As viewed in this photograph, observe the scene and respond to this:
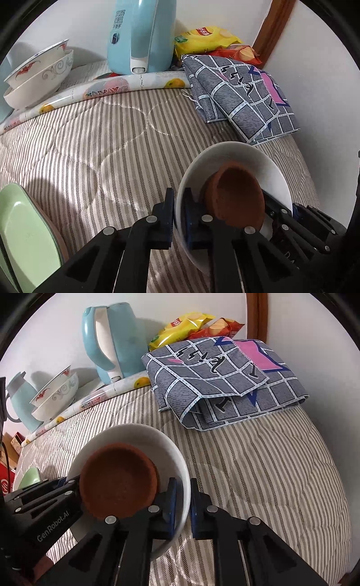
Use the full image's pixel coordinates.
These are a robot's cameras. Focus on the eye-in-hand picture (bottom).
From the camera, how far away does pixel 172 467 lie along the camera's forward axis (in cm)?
11.7

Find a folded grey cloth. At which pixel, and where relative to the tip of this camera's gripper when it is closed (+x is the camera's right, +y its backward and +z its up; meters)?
(225, 382), offset (0.062, -0.057, 0.132)

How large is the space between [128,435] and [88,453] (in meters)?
0.048

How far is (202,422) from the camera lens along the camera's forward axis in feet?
0.609

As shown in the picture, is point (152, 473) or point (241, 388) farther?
point (241, 388)

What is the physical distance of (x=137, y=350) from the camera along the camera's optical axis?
0.810 ft

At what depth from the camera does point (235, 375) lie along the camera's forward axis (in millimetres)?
194

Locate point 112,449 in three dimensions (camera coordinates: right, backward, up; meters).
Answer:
(-0.065, -0.116, -0.003)

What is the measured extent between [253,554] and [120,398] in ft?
1.026

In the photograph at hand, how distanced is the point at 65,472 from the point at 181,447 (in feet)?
0.700

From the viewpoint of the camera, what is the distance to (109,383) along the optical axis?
276 millimetres

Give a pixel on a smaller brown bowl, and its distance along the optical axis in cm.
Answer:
[118, 480], 11.8 cm

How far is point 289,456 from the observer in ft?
0.486

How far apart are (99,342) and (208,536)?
341 mm

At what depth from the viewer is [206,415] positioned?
0.183 m

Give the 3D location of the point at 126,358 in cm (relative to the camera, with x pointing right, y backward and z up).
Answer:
(-12.3, -24.0, 19.2)

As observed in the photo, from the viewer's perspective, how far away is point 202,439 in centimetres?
18.0

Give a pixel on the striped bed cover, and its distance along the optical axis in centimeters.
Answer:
[270,473], 14.2 centimeters

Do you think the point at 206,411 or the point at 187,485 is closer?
the point at 187,485

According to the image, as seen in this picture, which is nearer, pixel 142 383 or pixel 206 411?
pixel 206 411
